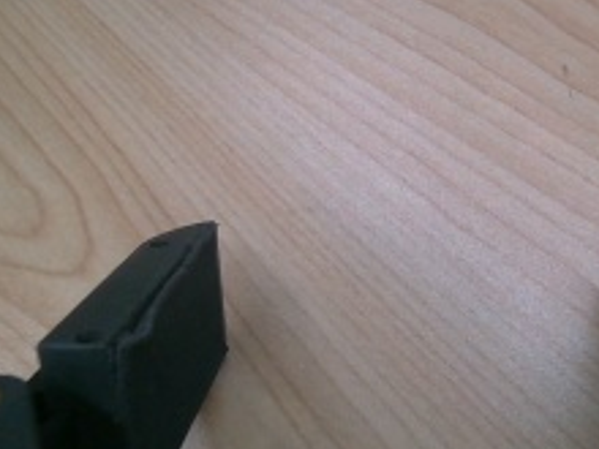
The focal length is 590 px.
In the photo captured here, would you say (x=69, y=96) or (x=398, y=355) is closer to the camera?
(x=398, y=355)

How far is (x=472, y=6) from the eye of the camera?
0.137 metres

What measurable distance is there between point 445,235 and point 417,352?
0.023 m

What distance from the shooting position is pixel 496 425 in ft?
0.293

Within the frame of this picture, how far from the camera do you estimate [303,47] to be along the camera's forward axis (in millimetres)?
135

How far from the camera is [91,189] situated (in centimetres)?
12.2

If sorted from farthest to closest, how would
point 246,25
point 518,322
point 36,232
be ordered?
point 246,25
point 36,232
point 518,322

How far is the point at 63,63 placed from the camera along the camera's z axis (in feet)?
0.462

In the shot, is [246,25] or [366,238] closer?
[366,238]

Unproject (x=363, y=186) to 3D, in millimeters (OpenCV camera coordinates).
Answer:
(13, -7, 114)

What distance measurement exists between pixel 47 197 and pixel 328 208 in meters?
0.055

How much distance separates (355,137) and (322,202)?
1.7 centimetres

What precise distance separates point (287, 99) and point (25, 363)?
6.9 centimetres

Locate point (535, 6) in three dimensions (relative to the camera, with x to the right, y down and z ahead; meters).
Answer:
(0.057, -0.053, 0.135)

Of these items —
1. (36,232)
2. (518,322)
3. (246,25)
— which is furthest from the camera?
(246,25)

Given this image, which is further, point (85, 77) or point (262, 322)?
point (85, 77)

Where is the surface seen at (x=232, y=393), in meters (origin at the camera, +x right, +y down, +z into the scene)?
(-0.010, 0.027, 0.098)

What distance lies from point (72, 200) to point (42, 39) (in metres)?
0.048

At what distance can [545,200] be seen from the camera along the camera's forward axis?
0.107 meters

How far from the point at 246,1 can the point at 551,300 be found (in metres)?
0.099

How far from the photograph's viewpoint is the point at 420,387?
94 millimetres

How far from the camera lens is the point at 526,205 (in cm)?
10.7

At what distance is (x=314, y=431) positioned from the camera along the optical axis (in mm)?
93
